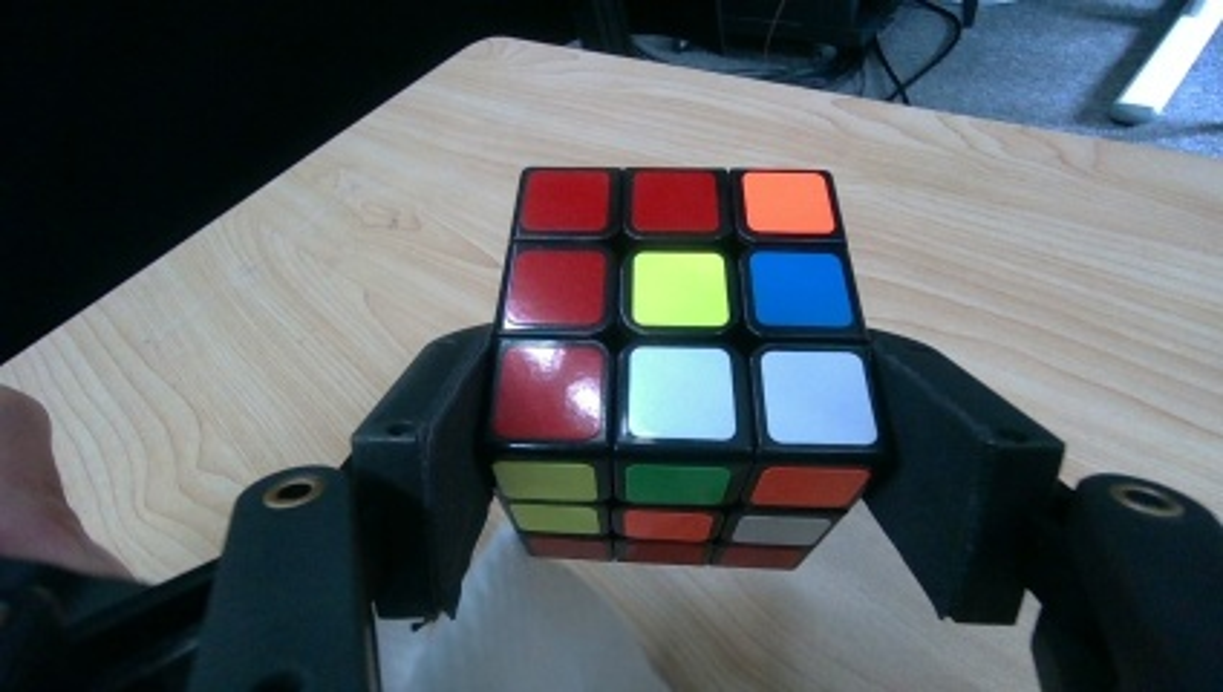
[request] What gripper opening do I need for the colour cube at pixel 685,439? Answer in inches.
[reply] 1.9 inches
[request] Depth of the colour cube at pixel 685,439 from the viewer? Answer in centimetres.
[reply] 7.4 centimetres
